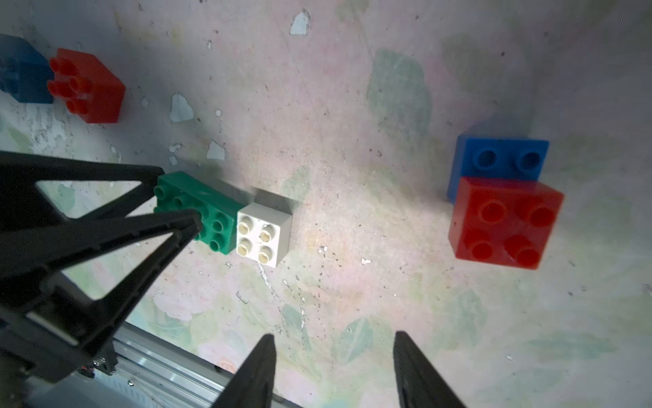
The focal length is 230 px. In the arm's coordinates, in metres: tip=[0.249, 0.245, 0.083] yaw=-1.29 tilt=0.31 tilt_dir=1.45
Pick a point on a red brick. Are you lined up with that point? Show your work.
Red brick: at (504, 222)
Going straight down, the gripper lands at: (357, 251)
Offset right in the picture ≈ 0.065 m
Offset up in the picture ≈ 0.044 m
Picture right, in the arm's axes = (cos(yaw), sin(yaw)) = (cos(-1.29), sin(-1.29)) = (0.277, -0.961)
Picture up, in the arm's axes = (-sin(yaw), cos(yaw)) = (0.961, 0.277)
Move = offset right · picture right + offset up · picture up = 0.065 · (0.277, -0.961) + 0.044 · (0.961, 0.277) = (0.060, -0.050) m
New position = tip + move = (0.249, 0.245) + (0.060, -0.050) = (0.309, 0.195) m
Distance to move = √(0.060² + (-0.050)²) = 0.078 m
Lined up (within 0.02 m)? 0.078 ≥ 0.02, so no
